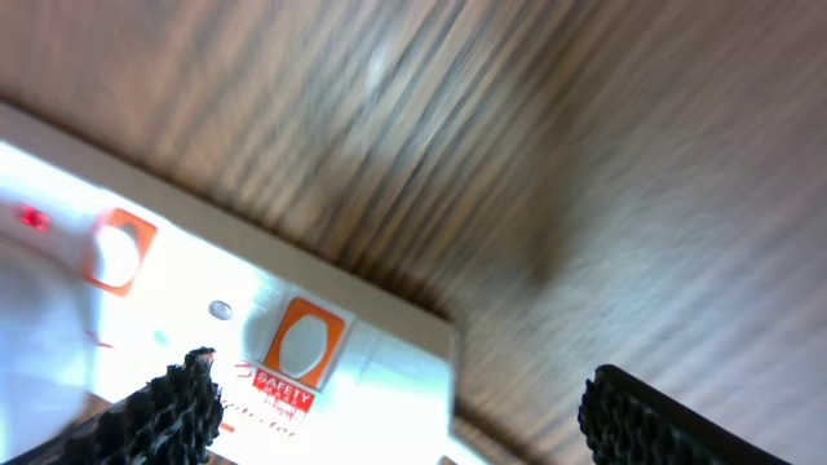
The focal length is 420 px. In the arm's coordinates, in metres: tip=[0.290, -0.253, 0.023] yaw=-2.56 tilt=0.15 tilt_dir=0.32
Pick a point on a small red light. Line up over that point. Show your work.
Small red light: pixel (32, 217)
Where the gripper would land: (417, 346)
Offset right in the image ~ -0.099 m
Offset up in the image ~ 0.031 m
Image right, in the arm's axes = (cos(yaw), sin(yaw)) = (cos(-2.56), sin(-2.56)) = (-0.836, -0.549)
Image up, in the arm's axes = (-sin(yaw), cos(yaw)) = (0.549, -0.836)
Move = offset right * image right + offset up * image up = -0.099 * (-0.836, -0.549) + 0.031 * (0.549, -0.836) = (0.100, 0.028) m
New position = tip + move = (0.290, -0.253) + (0.100, 0.028) = (0.390, -0.225) m
Distance to move = sqrt(0.100**2 + 0.028**2) = 0.104 m
Already lined up (within 0.02 m)? 0.104 >= 0.02, so no
